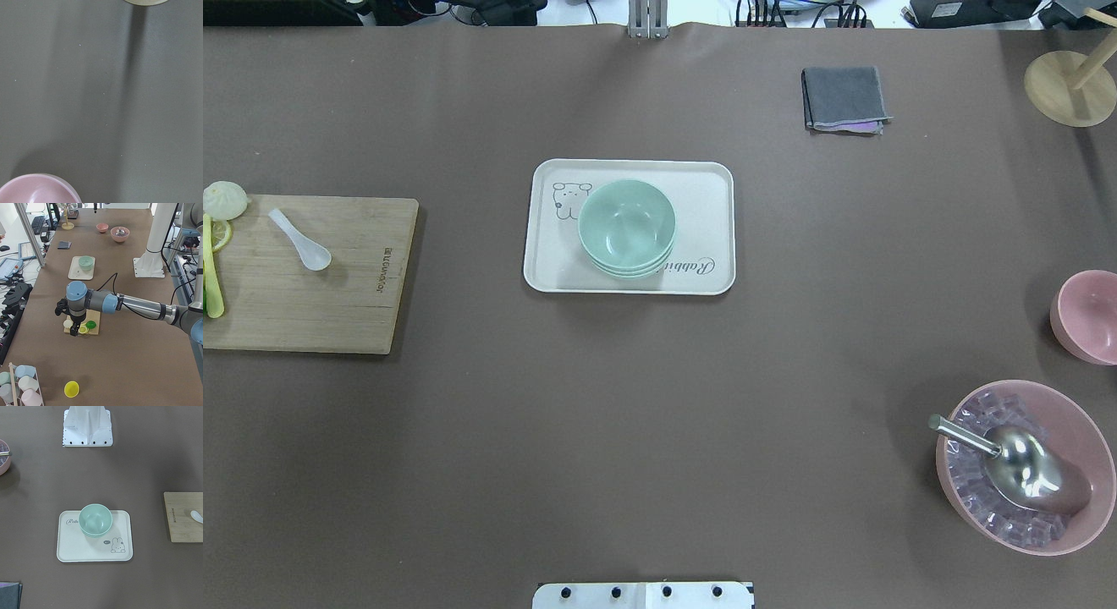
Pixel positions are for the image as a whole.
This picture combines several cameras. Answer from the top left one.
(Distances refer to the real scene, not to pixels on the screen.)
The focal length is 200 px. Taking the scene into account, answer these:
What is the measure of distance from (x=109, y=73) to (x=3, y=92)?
18.0cm

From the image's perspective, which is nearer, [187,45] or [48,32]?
[187,45]

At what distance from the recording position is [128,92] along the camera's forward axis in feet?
1.028

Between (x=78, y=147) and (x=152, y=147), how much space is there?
0.118m

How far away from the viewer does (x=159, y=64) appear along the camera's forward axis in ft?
1.021

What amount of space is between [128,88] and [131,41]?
0.078 m

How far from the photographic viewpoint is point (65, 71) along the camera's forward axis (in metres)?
0.328

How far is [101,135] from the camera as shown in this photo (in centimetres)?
31.3

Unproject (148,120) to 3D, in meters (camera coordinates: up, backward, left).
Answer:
(-0.030, -0.306, -0.075)

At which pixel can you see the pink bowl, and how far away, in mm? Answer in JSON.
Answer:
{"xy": [34, 190], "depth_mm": 307}

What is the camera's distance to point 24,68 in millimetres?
336

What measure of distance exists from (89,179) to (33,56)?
0.223 m

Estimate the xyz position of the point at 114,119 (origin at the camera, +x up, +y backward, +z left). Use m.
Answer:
(-0.029, -0.312, -0.021)

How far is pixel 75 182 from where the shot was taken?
312 millimetres

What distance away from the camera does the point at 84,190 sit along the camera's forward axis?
0.309 m

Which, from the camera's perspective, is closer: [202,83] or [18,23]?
[202,83]

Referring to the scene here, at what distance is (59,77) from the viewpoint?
0.328 meters
